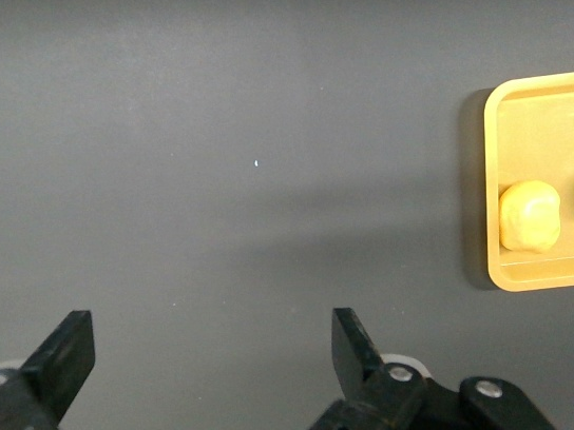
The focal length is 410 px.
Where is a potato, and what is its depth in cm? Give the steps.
Position in the image: (530, 217)
Edge pixels: (530, 180), (530, 251)
Size in the image = 251 − 180 = 71 px
True size ≈ 8.4 cm
Depth = focal length × true size ÷ size in the image = 410 × 8.4 ÷ 71 = 48.5 cm
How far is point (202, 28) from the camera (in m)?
0.50
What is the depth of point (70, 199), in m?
0.53
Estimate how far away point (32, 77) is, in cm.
50.7
